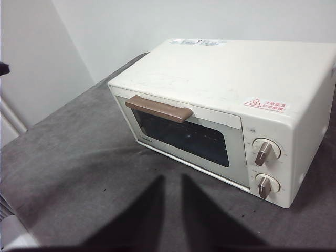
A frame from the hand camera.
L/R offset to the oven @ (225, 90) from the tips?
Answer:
0.078 m right.
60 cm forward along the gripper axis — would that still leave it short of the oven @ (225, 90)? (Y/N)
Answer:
N.
